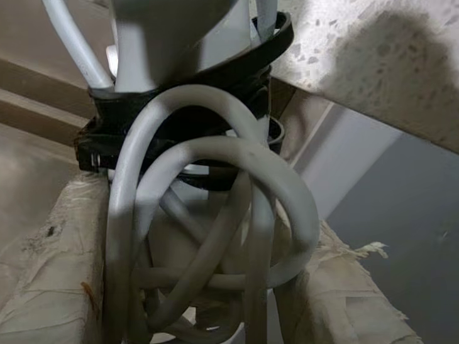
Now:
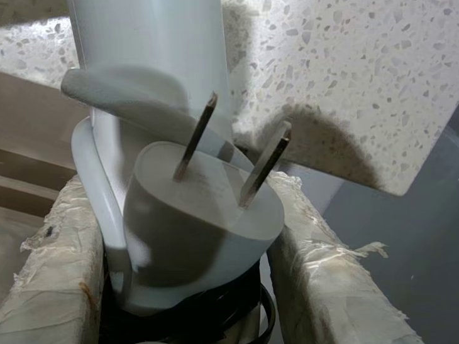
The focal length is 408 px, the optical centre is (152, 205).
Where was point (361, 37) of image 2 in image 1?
out of view
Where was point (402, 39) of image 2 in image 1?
out of view
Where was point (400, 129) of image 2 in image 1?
out of view
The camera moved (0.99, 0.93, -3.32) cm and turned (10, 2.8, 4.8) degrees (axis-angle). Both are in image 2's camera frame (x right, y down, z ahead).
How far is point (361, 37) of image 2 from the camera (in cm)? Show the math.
Match in image 1: out of view, so can't triangulate
Depth by eye ≈ 18.9 cm
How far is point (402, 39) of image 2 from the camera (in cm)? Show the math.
Match in image 1: out of view, so can't triangulate
Depth by eye ≈ 19.2 cm
